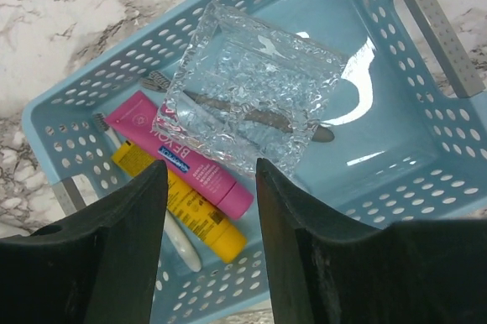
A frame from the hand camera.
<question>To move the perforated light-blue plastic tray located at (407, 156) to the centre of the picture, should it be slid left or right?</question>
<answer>Left</answer>
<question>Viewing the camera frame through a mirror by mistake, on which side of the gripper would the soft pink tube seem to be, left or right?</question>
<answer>Right</answer>
